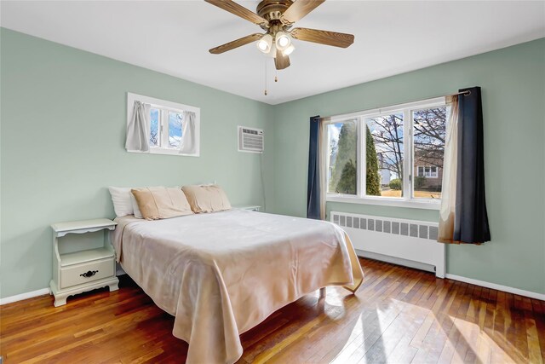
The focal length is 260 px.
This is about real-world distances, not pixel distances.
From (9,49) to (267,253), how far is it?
2984 mm

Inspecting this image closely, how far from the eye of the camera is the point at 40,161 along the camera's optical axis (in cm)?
258

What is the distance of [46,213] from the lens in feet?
8.59

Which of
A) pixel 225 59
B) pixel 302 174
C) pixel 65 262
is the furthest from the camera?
pixel 302 174

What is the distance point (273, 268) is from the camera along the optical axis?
6.29 feet

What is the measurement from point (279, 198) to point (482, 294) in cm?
314

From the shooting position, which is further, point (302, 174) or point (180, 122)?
point (302, 174)

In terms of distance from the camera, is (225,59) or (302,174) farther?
(302,174)

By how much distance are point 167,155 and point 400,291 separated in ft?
10.5

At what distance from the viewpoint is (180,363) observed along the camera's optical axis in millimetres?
1645

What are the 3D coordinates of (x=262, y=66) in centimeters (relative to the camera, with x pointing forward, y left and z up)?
(326, 12, 142)

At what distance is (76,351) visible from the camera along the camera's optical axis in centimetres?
176

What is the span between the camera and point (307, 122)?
4488 mm

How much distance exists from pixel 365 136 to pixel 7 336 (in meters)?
4.26

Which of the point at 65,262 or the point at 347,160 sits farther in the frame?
the point at 347,160

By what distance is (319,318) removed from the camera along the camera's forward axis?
7.19ft

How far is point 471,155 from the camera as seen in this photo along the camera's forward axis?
2789 mm

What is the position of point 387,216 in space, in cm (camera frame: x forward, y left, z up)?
(355, -155, -47)

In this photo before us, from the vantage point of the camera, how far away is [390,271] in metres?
3.27

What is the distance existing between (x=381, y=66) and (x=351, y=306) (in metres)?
2.74

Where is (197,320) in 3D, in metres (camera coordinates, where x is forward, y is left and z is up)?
(1.49, 0.43, -0.78)

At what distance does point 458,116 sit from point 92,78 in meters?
4.04

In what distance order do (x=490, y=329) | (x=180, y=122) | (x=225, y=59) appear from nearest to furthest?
(x=490, y=329) < (x=225, y=59) < (x=180, y=122)
